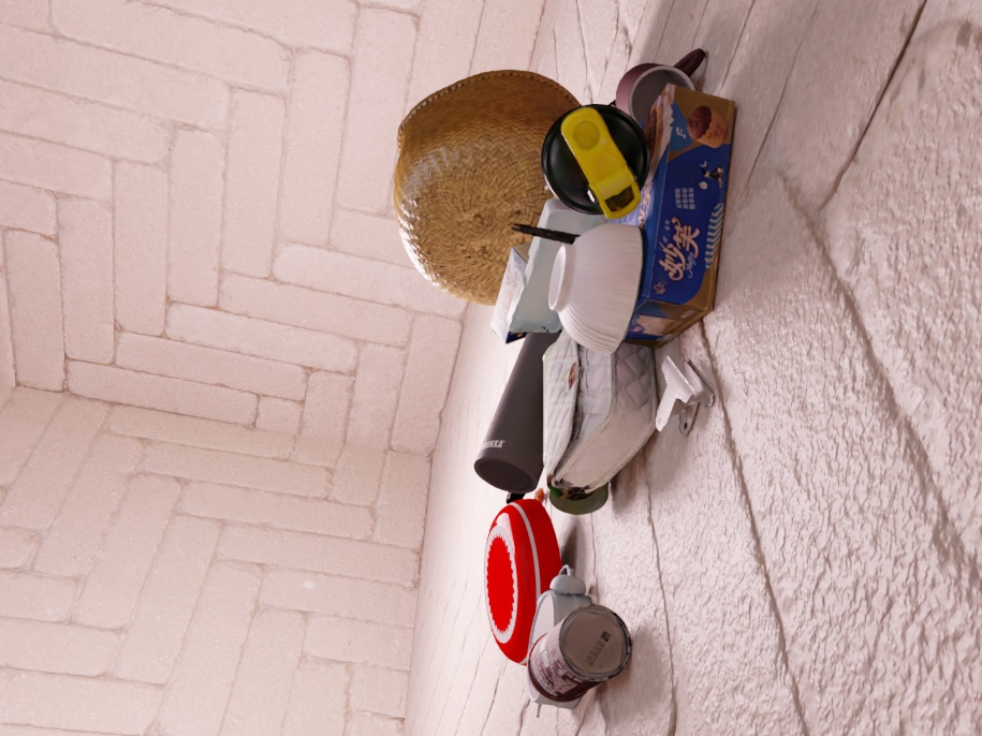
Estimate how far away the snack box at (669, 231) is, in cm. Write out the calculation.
Edge pixels: (686, 88), (655, 345)
Physical size parallel to the image plane ~ 24.4 cm
Size in the image = sqrt((686 - 655)**2 + (345 - 88)**2) = 259 px
Focal length ~ 980 px
Distance from the camera = focal length * physical size / size in the image = 980 * 24.4 / 259 = 92.3 cm
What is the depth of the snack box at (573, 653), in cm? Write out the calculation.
Edge pixels: (531, 685), (624, 623)
Physical size parallel to the image plane ~ 10.7 cm
Size in the image = sqrt((624 - 531)**2 + (685 - 623)**2) = 112 px
Distance from the camera = focal length * physical size / size in the image = 980 * 10.7 / 112 = 93.6 cm
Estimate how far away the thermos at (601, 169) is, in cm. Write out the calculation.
Edge pixels: (608, 105), (608, 219)
Physical size parallel to the image plane ~ 10.8 cm
Size in the image = 219 - 105 = 114 px
Distance from the camera = focal length * physical size / size in the image = 980 * 10.8 / 114 = 92.8 cm
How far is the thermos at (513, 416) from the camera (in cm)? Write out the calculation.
Edge pixels: (559, 333), (498, 488)
Physical size parallel to the image plane ~ 21.3 cm
Size in the image = sqrt((559 - 498)**2 + (488 - 333)**2) = 167 px
Distance from the camera = focal length * physical size / size in the image = 980 * 21.3 / 167 = 125.0 cm
